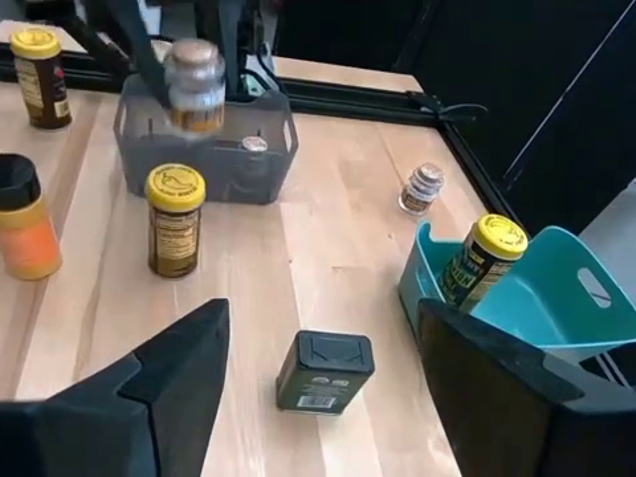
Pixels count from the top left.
[request] If the gripper needs to retreat from the yellow-topped jar @ (494, 247), does it go right or left from the camera's viewpoint?
[reply] Left.
[request] If a flashlight at the yellow-topped jar @ (494, 247) were aimed straight at the lid @ (176, 187), which way across the photo would its beam point, right or left?
[reply] Left.
[request] Does the lid @ (176, 187) fall inside the right half of the frame?
[reply] No.
